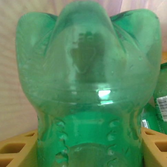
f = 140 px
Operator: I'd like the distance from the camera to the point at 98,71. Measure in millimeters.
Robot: It's about 68mm away.
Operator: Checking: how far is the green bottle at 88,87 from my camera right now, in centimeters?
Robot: Roughly 6.7cm.
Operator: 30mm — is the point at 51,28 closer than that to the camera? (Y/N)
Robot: N
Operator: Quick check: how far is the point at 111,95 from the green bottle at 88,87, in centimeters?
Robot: Just about 1.2cm.
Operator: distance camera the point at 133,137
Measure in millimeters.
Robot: Around 70mm.
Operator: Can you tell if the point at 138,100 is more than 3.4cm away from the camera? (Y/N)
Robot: Y
